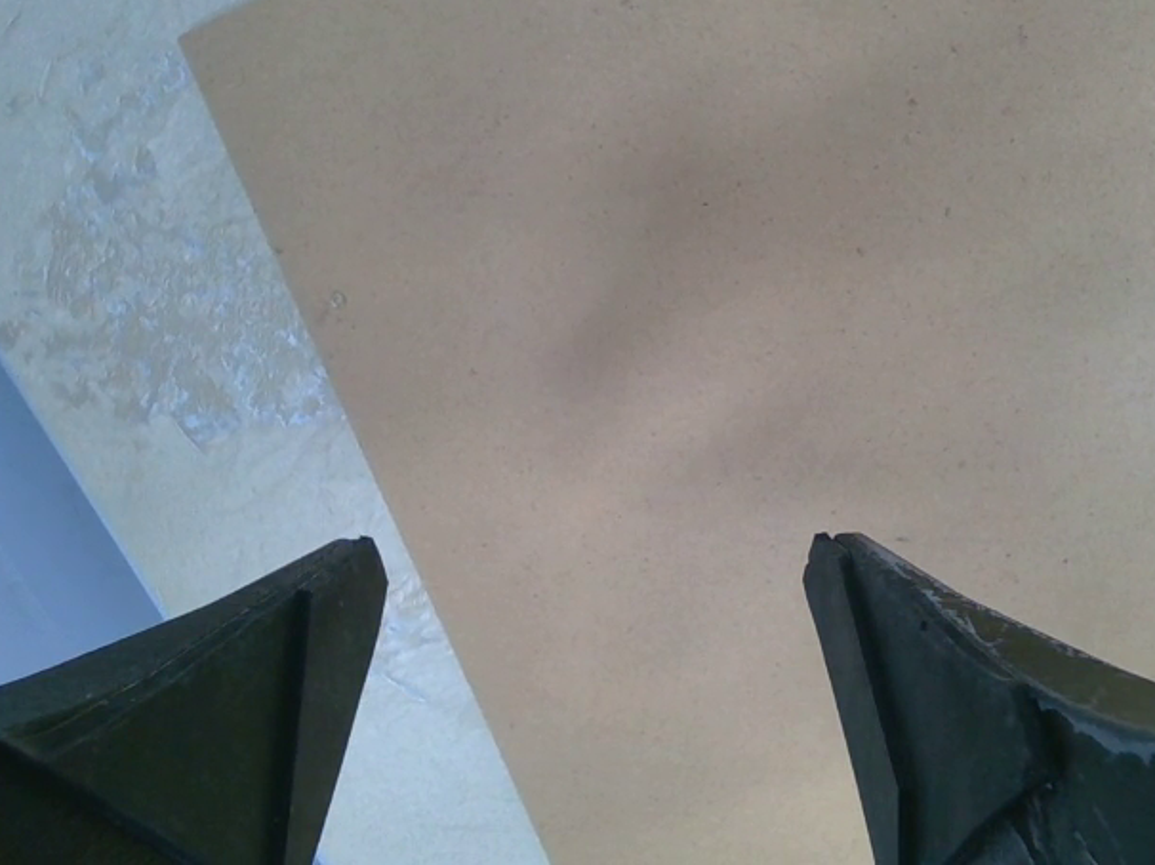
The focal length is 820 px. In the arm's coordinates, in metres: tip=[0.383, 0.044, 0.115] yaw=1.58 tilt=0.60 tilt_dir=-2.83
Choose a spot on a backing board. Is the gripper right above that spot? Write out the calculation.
Backing board: pixel (889, 237)
Spot straight below the gripper: (681, 415)
Error right in the picture ≈ 0.054 m
Error up in the picture ≈ 0.053 m
Picture right, in the arm's axes = (cos(yaw), sin(yaw)) = (cos(1.58), sin(1.58)) = (-0.009, 1.000)
Picture up, in the arm's axes = (-sin(yaw), cos(yaw)) = (-1.000, -0.009)
Move = error right · picture right + error up · picture up = 0.054 · (-0.009, 1.000) + 0.053 · (-1.000, -0.009) = (-0.053, 0.054) m
New position = tip + move = (0.383, 0.044) + (-0.053, 0.054) = (0.330, 0.098) m
Distance to move = √((-0.053)² + 0.054²) = 0.076 m
Lined up (within 0.02 m)? 0.076 ≥ 0.02, so no
